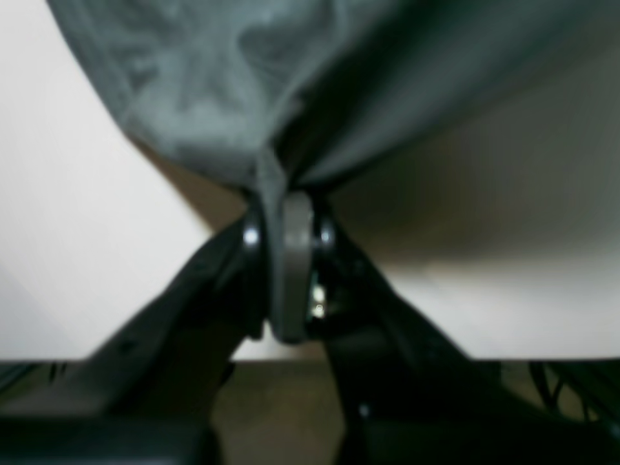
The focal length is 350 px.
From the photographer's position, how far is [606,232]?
0.150 m

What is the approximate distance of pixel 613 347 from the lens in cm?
15.5

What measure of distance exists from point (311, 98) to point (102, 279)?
147mm

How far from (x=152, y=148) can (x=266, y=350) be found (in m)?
0.114

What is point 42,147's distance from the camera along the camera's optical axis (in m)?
0.177

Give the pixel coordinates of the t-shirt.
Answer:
[223,96]

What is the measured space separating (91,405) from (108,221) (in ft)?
0.503

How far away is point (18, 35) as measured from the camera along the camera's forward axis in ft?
0.554

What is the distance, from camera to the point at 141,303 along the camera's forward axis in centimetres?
18.3

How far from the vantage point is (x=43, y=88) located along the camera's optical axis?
6.76 inches

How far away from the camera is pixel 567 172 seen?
0.487 ft

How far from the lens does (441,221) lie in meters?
0.157

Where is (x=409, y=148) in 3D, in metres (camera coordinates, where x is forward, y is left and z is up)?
(0.150, -0.040, 0.035)

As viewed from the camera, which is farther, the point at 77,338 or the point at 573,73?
the point at 77,338

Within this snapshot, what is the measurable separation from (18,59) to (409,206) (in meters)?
0.212

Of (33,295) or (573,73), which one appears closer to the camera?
(573,73)

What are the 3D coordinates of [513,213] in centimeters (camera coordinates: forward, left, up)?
(15.3, -8.4, 0.8)
